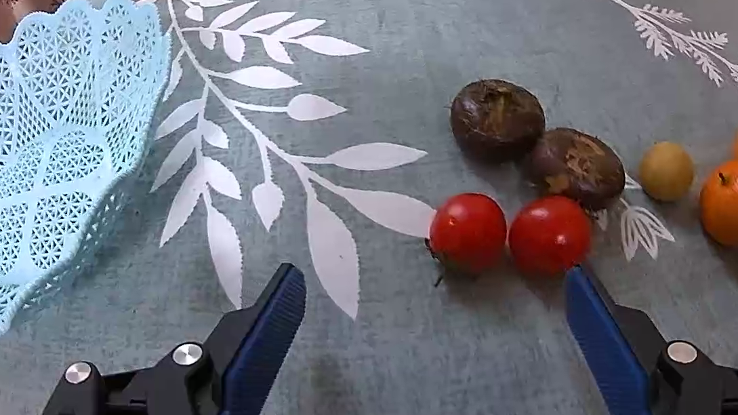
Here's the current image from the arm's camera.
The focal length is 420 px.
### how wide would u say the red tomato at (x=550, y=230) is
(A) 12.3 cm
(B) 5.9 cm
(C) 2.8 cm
C

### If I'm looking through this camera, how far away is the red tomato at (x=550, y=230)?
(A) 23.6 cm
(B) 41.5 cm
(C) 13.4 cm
C

